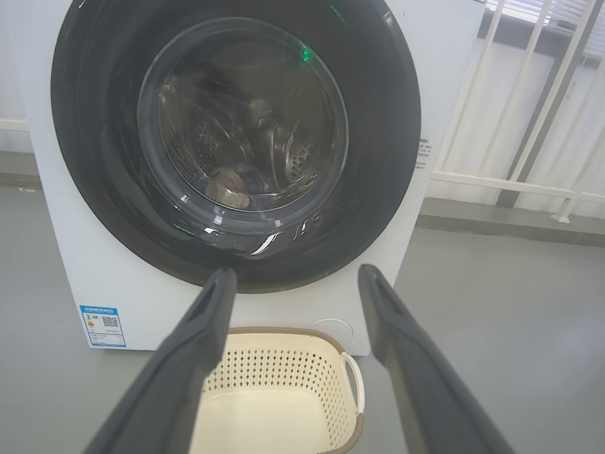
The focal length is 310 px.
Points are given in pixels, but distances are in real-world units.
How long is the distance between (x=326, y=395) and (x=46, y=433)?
459 millimetres

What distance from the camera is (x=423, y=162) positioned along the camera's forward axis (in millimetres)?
451

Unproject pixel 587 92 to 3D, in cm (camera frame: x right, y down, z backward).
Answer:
(114.2, -53.9, -116.2)

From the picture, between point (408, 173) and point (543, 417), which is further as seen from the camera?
point (543, 417)

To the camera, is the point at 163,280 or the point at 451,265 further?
the point at 451,265

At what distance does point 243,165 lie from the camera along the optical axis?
19.03 inches

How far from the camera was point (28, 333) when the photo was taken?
63.1cm

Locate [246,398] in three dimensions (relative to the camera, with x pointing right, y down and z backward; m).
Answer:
(-0.102, 0.314, -0.569)

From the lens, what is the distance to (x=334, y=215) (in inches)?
18.09

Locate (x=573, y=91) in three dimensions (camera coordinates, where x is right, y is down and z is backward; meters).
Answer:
(1.089, -0.547, -1.173)

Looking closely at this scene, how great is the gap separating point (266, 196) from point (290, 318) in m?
0.241

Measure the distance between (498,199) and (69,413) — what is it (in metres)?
1.754

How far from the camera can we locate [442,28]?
0.363 metres

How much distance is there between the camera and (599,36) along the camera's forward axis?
106.3cm

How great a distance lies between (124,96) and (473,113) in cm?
135.5

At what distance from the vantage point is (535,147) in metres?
1.317

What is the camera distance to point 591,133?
1.257 metres

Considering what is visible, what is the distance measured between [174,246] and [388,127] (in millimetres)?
344

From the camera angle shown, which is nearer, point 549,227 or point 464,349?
point 464,349

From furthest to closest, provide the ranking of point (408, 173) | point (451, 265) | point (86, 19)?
point (451, 265), point (408, 173), point (86, 19)

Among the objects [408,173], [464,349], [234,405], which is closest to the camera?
[408,173]

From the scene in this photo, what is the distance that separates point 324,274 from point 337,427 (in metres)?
0.245

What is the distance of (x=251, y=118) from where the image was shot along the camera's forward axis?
44.6 cm
